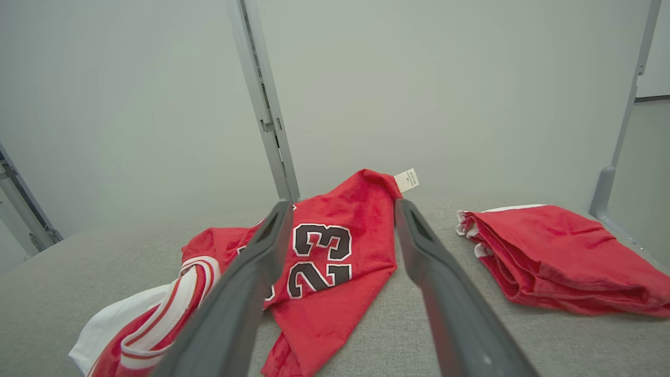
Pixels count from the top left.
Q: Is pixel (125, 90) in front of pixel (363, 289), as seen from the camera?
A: No.
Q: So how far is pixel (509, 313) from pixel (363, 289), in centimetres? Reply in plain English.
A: About 13.9 centimetres, straight-line.
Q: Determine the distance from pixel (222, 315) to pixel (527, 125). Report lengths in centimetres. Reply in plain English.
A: My estimate is 87.1 centimetres.
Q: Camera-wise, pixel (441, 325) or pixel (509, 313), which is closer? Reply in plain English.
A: Pixel (441, 325) is nearer the lens.
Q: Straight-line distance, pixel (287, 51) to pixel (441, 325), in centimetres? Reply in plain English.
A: Somewhere around 75.6 centimetres.
